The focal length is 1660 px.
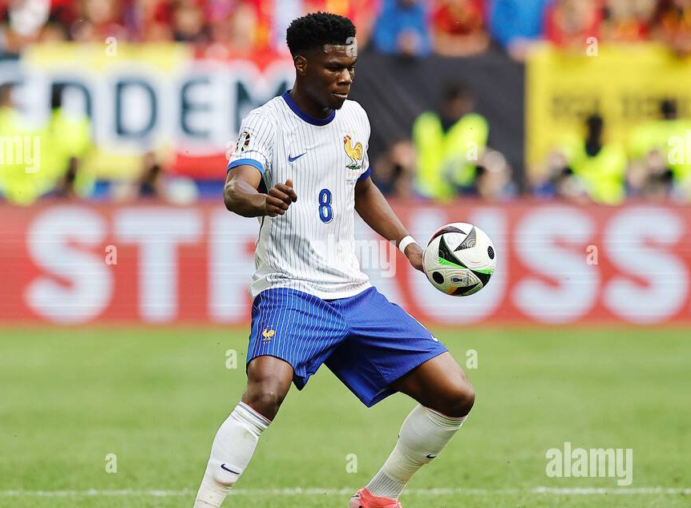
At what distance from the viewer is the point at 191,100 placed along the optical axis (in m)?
17.5

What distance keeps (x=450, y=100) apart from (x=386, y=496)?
1034 cm

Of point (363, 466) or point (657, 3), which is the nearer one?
point (363, 466)

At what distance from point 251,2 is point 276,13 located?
44cm

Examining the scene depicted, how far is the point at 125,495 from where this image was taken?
28.9 feet

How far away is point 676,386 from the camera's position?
13.0 m

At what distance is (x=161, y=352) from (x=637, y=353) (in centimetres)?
427

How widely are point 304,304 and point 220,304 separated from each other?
9338 millimetres

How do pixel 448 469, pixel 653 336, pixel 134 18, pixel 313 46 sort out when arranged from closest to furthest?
1. pixel 313 46
2. pixel 448 469
3. pixel 653 336
4. pixel 134 18

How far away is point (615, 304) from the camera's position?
16356 millimetres

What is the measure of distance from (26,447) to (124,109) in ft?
24.7

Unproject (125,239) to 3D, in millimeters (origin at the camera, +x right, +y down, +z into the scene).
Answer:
(-2169, -146, 16330)

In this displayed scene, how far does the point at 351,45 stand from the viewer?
700cm

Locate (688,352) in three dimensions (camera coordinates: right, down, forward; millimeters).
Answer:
(3075, 881, 14822)

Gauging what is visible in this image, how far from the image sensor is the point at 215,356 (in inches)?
577

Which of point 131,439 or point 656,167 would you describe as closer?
point 131,439

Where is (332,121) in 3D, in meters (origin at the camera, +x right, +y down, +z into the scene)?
(-0.06, -0.57, 7.18)

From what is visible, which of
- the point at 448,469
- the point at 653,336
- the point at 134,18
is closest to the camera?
the point at 448,469

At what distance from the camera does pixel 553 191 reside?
17058 mm

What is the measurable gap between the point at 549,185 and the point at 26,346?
221 inches

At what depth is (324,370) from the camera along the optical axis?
14847 millimetres

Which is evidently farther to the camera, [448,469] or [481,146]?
[481,146]

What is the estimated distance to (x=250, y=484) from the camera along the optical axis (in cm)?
926
